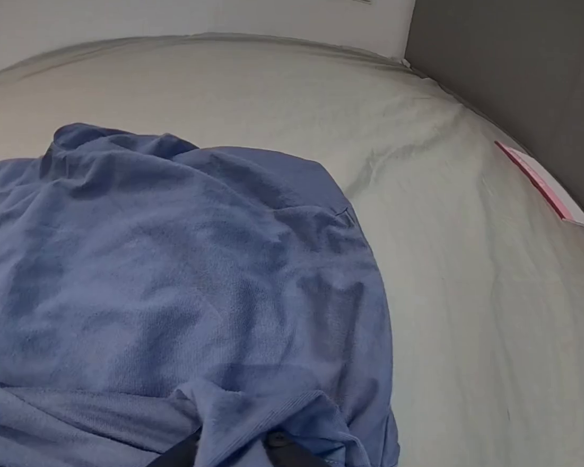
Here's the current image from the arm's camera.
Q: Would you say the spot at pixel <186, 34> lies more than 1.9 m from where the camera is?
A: No
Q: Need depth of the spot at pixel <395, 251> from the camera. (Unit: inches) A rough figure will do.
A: 8 in
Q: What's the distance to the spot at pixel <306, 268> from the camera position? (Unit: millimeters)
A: 152 mm
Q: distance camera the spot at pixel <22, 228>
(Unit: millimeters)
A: 126 mm
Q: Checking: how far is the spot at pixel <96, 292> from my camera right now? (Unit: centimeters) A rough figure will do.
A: 11 cm
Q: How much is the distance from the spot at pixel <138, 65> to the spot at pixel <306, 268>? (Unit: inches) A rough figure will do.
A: 23 in
